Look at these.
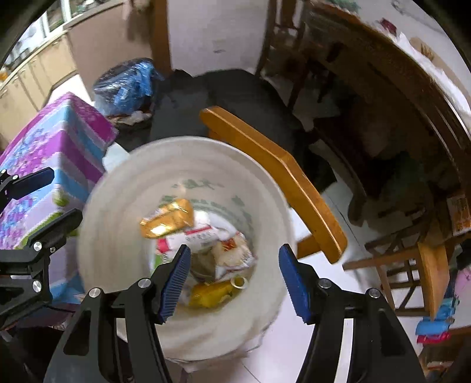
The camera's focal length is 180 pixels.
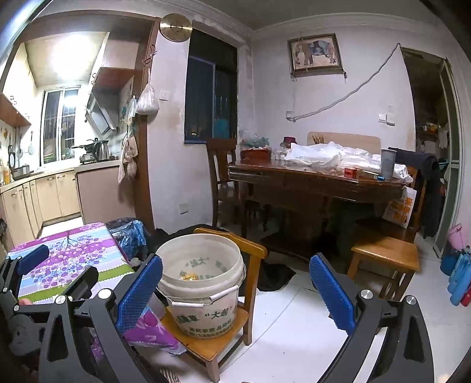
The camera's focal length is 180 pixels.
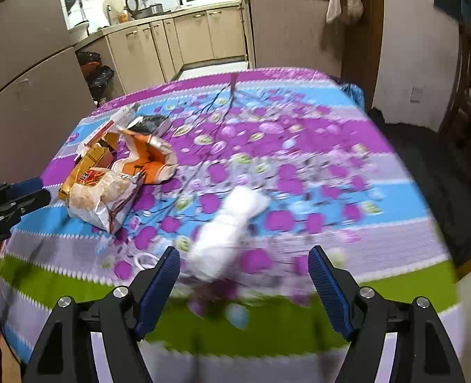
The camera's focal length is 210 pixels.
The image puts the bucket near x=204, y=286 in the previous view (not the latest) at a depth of 37.3 cm.
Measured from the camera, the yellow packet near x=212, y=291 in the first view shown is 29.2 cm away.
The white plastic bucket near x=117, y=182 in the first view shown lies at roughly 20.3 cm from the camera.
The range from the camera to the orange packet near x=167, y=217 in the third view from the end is 32.1 cm.
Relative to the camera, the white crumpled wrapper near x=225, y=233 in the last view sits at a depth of 15.8 cm.
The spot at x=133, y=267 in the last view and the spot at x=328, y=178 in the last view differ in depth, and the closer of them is the spot at x=133, y=267 in the last view.
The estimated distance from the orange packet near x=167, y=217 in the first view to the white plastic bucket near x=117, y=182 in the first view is 13.4 cm.
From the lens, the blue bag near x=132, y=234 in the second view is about 113.6 cm away.
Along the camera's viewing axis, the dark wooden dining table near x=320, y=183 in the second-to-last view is 66.2 cm out.
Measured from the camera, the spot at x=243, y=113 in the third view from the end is 78.8 cm away.
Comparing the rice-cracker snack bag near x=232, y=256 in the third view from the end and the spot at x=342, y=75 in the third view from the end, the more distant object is the spot at x=342, y=75 in the third view from the end.
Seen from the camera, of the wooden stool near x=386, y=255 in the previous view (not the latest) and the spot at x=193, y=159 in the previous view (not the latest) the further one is the spot at x=193, y=159 in the previous view (not the latest).
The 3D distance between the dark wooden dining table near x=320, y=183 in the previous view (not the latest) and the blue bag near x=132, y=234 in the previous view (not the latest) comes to 120.8 cm.
